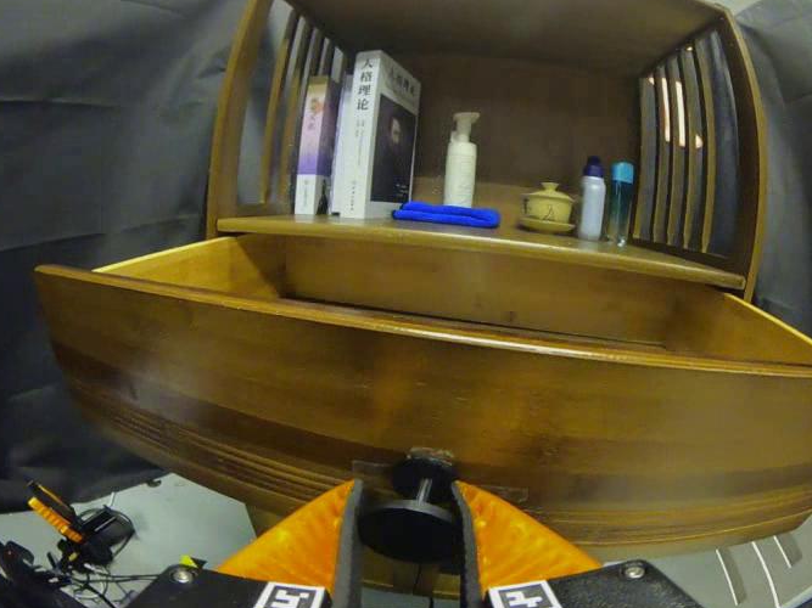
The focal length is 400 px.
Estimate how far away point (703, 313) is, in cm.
30.2
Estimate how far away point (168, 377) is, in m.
0.153
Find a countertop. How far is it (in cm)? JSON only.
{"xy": [661, 259], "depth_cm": 31.2}
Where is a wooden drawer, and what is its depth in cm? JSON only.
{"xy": [466, 399], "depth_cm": 12.6}
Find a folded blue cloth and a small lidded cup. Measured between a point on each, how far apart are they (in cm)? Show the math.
Folded blue cloth: pixel (448, 215), depth ≈ 47.9 cm
Small lidded cup: pixel (549, 206), depth ≈ 48.1 cm
Gap across the image ≈ 13.7 cm
Depth gap = 48.1 − 47.9 = 0.2 cm
Straight-line distance = √(gap across the image² + depth gap²) = √(13.7² + 0.2²) = 13.7 cm
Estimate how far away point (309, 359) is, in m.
0.132
